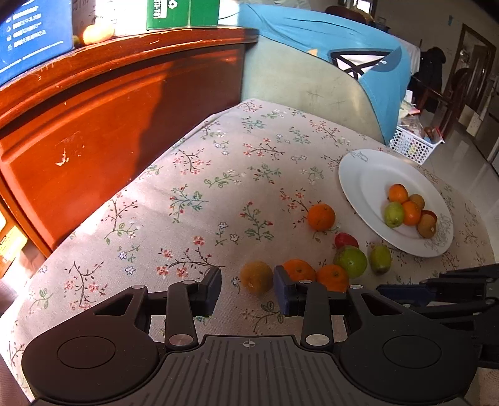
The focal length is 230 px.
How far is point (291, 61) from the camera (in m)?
0.375
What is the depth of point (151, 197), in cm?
25.0
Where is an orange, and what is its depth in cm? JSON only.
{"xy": [321, 217], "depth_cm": 23.3}
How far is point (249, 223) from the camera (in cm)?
24.3
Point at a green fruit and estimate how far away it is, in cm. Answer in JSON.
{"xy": [349, 257], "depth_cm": 19.8}
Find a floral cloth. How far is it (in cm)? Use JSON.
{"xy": [229, 196], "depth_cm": 26.7}
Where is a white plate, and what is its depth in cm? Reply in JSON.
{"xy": [368, 172], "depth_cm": 31.7}
